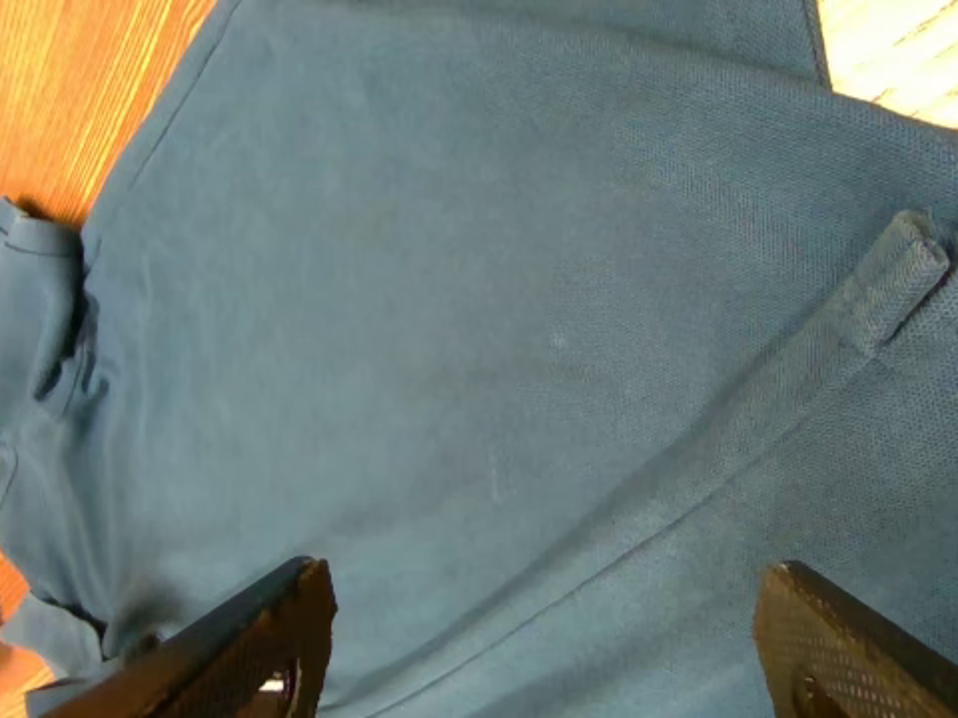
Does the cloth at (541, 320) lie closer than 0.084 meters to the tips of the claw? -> no
